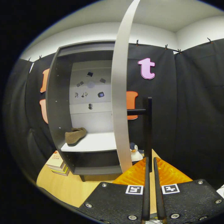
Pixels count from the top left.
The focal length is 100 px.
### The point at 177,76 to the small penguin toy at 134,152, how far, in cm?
~100.8cm

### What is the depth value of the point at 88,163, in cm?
The camera is 58.3cm from the point at 88,163.

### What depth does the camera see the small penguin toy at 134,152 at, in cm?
Estimated at 65.5cm.

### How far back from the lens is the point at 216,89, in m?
The point at 216,89 sits about 0.455m away.

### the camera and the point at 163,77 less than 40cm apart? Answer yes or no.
No.

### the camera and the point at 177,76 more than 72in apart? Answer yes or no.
No.

